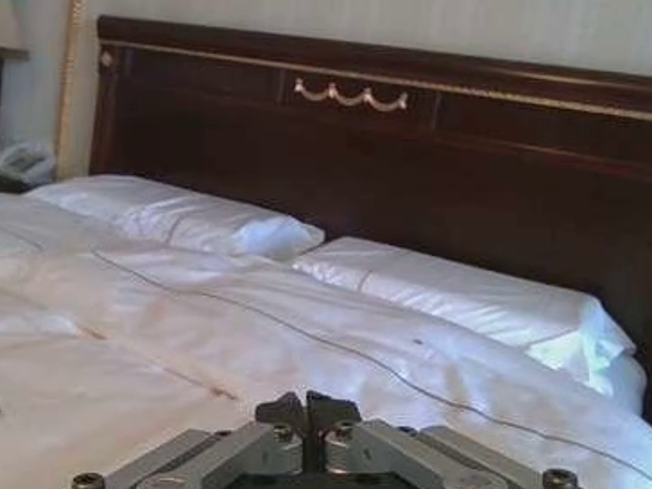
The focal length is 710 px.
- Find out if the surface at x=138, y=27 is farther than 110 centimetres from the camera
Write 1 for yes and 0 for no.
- 1
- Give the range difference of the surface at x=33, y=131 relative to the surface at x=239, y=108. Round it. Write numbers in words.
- Forty-eight centimetres.
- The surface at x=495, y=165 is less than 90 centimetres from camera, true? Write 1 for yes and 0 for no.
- 0
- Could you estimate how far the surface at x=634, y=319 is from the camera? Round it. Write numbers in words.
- One hundred seventy-five centimetres.
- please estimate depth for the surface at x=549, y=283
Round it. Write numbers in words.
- One hundred eighty-three centimetres.
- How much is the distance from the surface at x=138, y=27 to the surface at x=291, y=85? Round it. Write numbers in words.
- Sixty-one centimetres.
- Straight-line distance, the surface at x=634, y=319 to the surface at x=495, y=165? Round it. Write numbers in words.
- Fifty centimetres.
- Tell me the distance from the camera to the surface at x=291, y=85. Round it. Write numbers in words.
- Two hundred eight centimetres.
